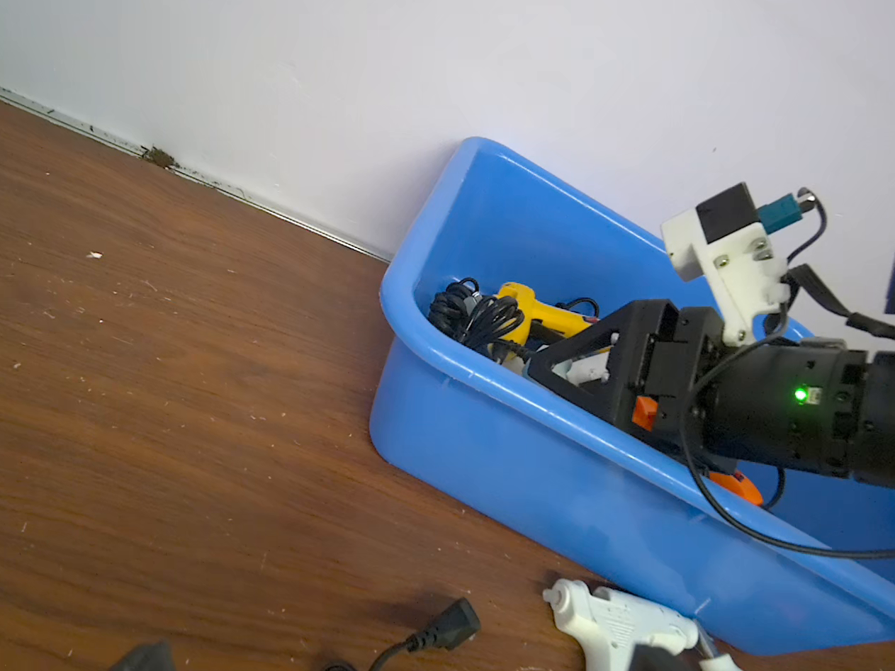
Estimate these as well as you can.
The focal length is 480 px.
Say whether the arm needs to shift left or right to align with the white gun located at (616,645). -> right
Left of the end effector or right of it, where's the blue storage box located at (557,482)? -> right
Sideways adjustment for the yellow glue gun located at (541,309) in cm? -> 13.1 to the right
